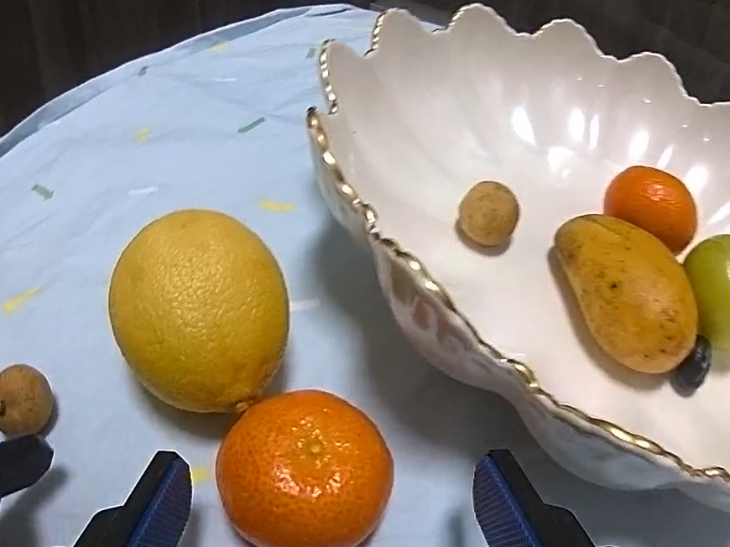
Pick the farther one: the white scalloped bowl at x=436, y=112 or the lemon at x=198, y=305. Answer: the white scalloped bowl
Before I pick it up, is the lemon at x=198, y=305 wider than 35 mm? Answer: yes
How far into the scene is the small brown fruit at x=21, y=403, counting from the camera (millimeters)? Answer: 135 mm
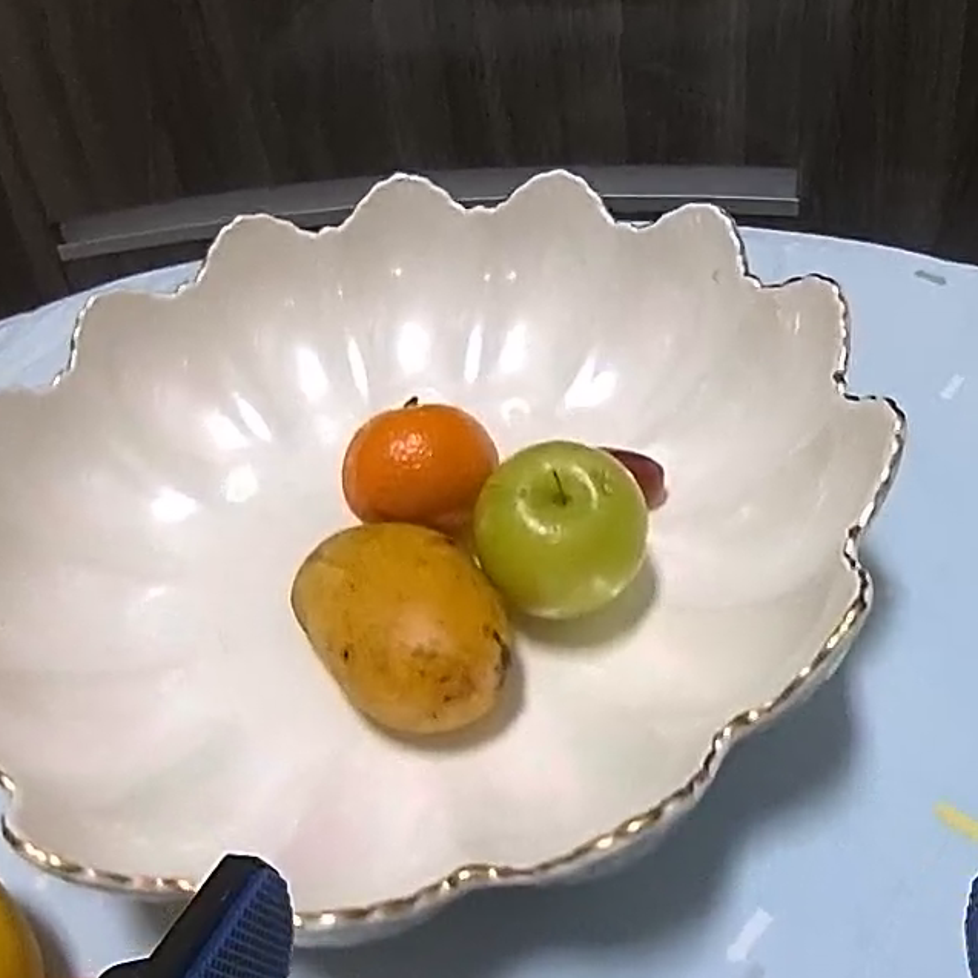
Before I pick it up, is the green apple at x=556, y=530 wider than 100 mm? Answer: no
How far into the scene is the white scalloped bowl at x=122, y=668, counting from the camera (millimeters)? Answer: 258 mm
